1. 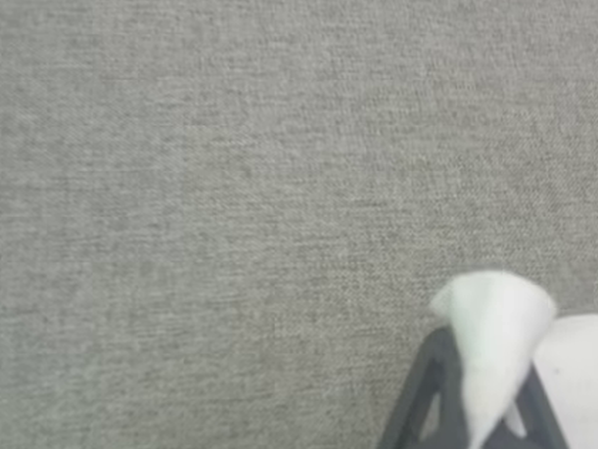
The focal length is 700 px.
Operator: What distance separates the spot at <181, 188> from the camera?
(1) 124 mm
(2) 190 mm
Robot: 2
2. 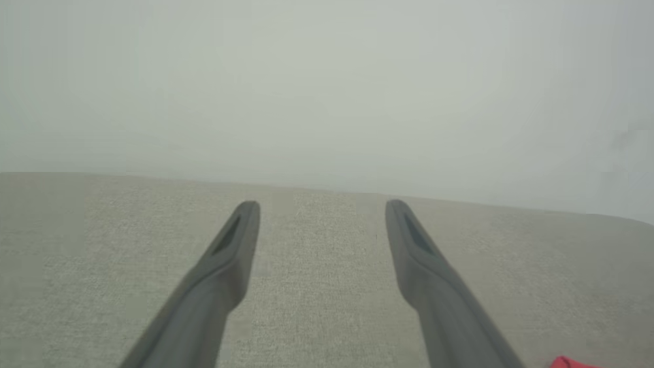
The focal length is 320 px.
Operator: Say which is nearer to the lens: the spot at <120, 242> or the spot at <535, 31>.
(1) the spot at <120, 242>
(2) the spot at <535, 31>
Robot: 1
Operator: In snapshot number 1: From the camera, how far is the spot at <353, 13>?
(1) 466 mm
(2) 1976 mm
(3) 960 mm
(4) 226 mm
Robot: 4
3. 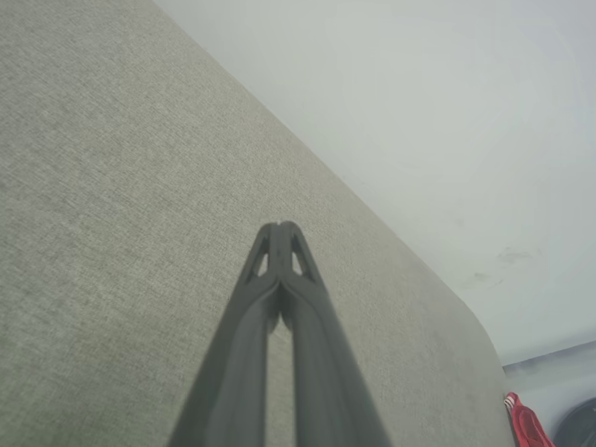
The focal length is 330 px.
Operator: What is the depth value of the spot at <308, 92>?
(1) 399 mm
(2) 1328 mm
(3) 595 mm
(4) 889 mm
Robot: 3
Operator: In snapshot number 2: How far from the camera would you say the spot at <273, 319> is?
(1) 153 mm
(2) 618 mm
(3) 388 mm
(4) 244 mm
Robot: 4
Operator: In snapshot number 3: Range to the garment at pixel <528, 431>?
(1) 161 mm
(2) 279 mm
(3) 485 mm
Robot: 3
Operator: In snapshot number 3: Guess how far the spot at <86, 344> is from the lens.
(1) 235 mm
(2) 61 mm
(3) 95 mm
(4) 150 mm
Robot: 4
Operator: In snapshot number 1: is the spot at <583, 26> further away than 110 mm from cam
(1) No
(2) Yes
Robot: 2
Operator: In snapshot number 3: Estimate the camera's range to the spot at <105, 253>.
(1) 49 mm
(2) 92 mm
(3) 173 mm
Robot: 3
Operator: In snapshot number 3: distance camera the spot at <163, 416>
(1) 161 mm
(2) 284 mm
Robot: 1
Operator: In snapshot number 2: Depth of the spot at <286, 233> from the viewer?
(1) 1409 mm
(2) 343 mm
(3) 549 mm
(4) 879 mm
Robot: 2
